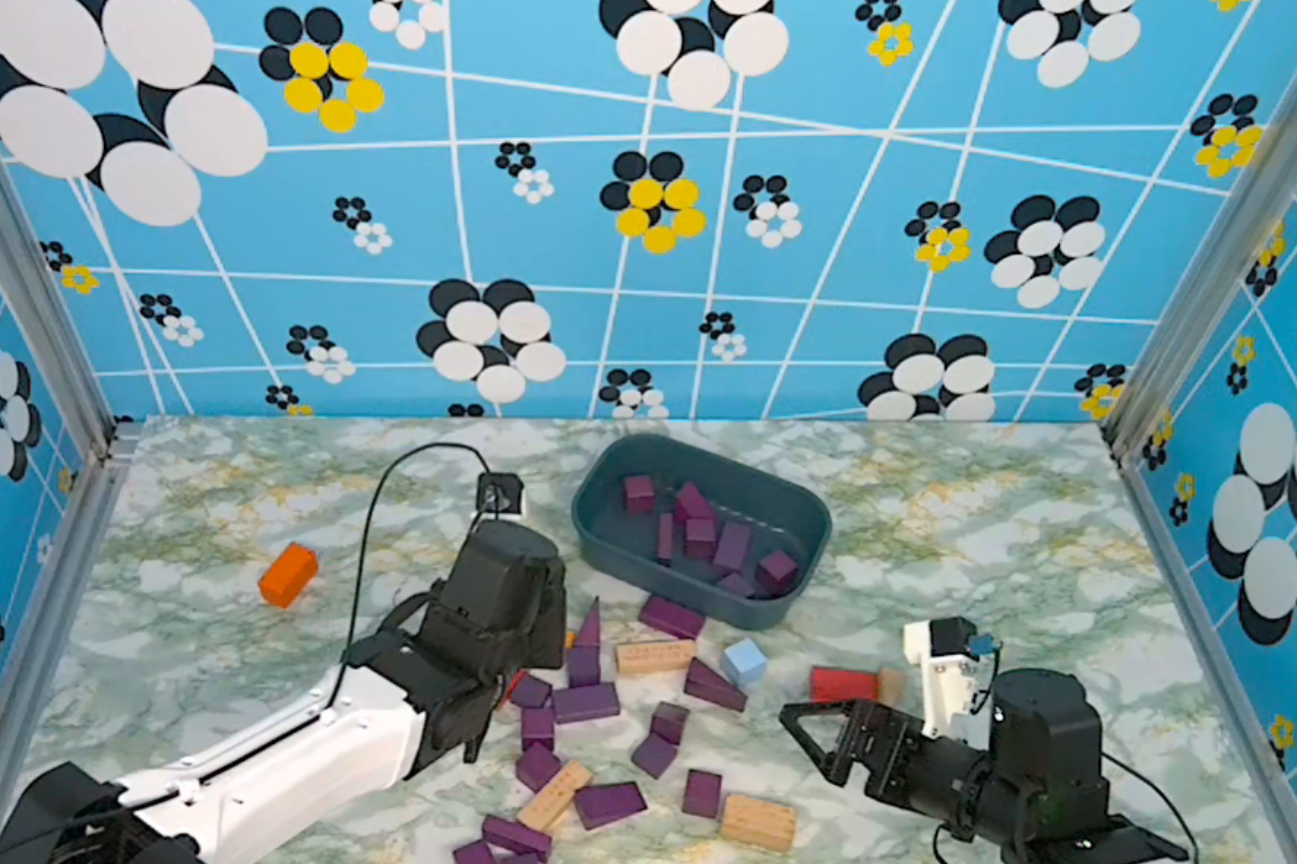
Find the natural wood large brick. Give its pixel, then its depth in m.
(753, 823), 0.907 m
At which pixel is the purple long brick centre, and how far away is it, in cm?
(606, 803), 94.3 cm
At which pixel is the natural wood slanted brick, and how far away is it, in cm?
(549, 806), 93.4 cm
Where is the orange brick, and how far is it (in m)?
(284, 581), 1.069 m
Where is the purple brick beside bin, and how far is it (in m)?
(654, 613), 1.060 m
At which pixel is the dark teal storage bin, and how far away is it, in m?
(734, 544), 1.109 m
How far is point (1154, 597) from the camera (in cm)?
108.7
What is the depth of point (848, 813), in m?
0.94
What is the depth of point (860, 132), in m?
0.99
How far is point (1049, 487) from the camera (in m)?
1.18
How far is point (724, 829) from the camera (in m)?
0.91
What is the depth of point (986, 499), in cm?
117.1
